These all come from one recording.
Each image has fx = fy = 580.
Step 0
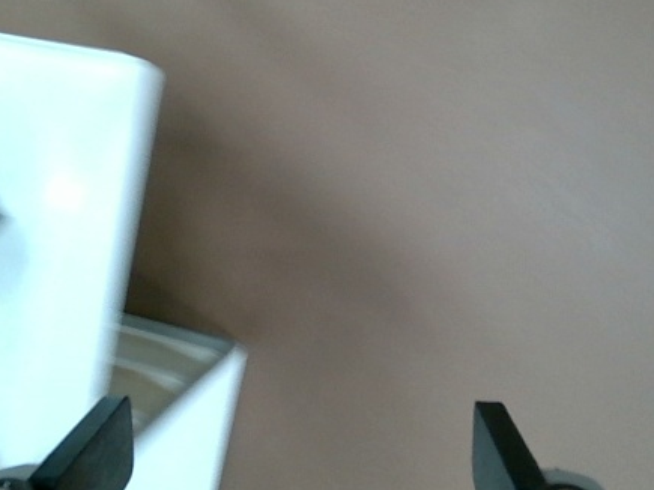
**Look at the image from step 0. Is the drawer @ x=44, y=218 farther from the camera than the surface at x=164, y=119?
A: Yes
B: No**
B: No

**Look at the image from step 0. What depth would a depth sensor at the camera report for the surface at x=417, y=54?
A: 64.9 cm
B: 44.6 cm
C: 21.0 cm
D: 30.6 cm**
B: 44.6 cm

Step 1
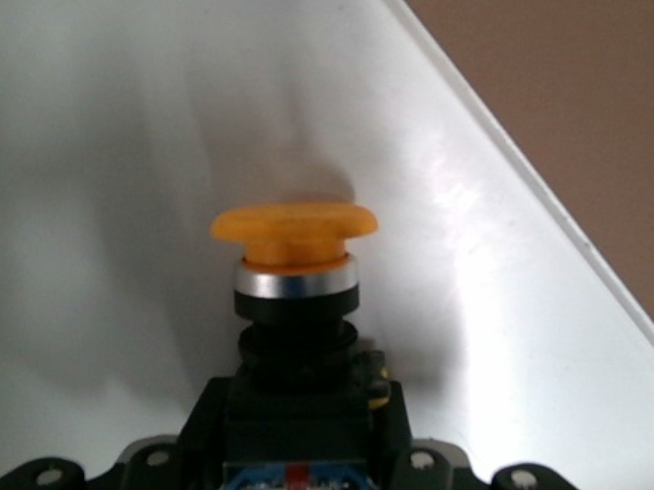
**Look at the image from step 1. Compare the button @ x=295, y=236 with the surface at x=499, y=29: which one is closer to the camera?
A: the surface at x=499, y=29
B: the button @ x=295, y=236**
B: the button @ x=295, y=236

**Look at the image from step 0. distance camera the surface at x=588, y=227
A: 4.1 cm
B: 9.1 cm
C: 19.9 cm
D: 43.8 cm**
D: 43.8 cm

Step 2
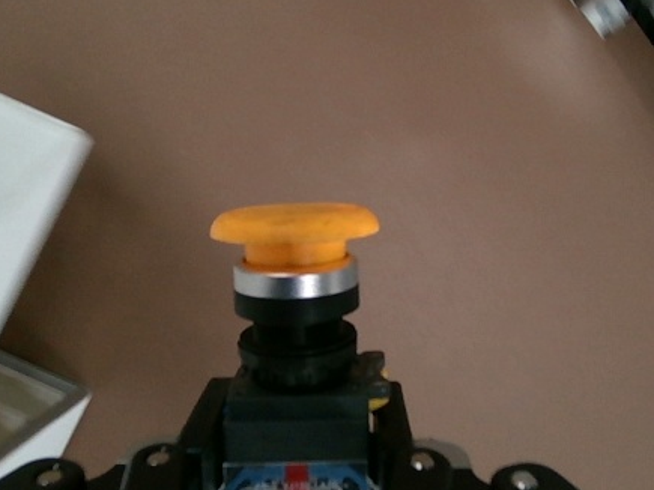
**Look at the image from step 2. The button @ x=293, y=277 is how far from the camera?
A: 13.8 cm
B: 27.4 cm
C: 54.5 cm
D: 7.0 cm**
A: 13.8 cm

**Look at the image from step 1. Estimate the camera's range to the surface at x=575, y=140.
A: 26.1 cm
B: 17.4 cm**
B: 17.4 cm

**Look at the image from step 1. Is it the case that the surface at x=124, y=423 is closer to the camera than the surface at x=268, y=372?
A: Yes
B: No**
B: No

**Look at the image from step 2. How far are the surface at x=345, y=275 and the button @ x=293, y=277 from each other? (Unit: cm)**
1.4 cm.

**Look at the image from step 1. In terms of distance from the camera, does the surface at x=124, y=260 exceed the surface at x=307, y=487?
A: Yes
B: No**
A: Yes

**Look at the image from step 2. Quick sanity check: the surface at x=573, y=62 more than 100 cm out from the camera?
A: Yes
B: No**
B: No

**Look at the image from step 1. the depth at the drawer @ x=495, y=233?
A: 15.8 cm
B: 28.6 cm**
A: 15.8 cm

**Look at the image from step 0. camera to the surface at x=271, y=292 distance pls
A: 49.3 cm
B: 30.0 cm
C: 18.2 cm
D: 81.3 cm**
A: 49.3 cm

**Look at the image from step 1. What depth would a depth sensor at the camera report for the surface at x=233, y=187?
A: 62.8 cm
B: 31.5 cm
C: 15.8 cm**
C: 15.8 cm

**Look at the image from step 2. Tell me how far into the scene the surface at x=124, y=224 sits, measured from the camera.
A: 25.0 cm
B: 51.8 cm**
B: 51.8 cm

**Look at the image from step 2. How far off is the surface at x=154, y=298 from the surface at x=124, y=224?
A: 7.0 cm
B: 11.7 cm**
A: 7.0 cm

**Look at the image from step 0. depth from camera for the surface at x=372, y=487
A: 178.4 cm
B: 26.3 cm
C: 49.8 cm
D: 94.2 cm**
C: 49.8 cm

